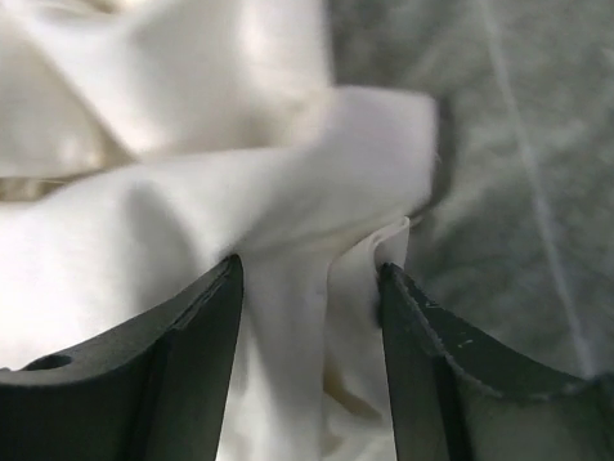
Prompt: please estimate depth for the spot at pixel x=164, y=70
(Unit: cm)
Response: The spot at pixel x=164, y=70 lies at roughly 12.6 centimeters from the camera.

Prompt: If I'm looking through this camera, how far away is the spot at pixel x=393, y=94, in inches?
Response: Looking through the camera, the spot at pixel x=393, y=94 is about 5.5 inches away.

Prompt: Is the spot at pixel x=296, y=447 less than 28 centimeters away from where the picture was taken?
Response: Yes.

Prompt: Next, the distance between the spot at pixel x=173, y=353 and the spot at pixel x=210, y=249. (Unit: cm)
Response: Straight-line distance, the spot at pixel x=173, y=353 to the spot at pixel x=210, y=249: 4.5 centimeters.

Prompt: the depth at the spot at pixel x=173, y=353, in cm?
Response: From the viewpoint of this photo, the spot at pixel x=173, y=353 is 8.8 centimeters away.

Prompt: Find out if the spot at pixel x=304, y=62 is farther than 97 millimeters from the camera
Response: Yes.

